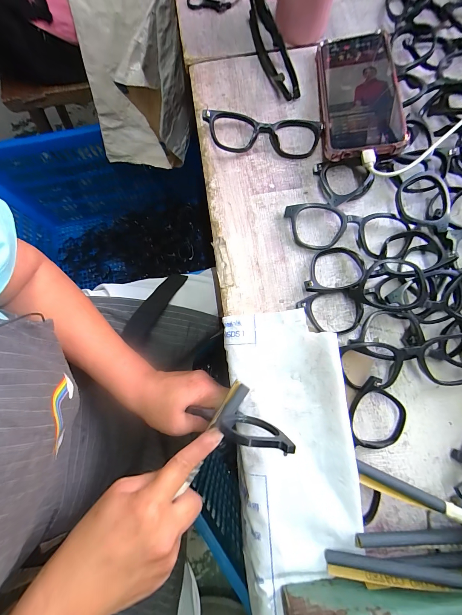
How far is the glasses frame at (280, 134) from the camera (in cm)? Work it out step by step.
Endpoints: (202, 119), (322, 132)
Actual span: about 13.6 cm
Span in pixels = sqrt((322 - 202)^2 + (132 - 119)^2) = 121 px
Focal length: about 280 px
Distance = focal length * actual span / span in pixels = 280 * 13.6 / 121 = 31.5 cm
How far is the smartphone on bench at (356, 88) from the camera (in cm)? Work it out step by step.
Endpoints: (365, 33), (381, 157)
Actual span: about 13.7 cm
Span in pixels = sqrt((381 - 365)^2 + (157 - 33)^2) = 125 px
Distance = focal length * actual span / span in pixels = 280 * 13.7 / 125 = 30.7 cm
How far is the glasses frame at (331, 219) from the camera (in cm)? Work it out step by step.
Endpoints: (283, 213), (409, 229)
Actual span: about 13.4 cm
Span in pixels = sqrt((409 - 283)^2 + (229 - 213)^2) = 127 px
Distance = focal length * actual span / span in pixels = 280 * 13.4 / 127 = 29.5 cm
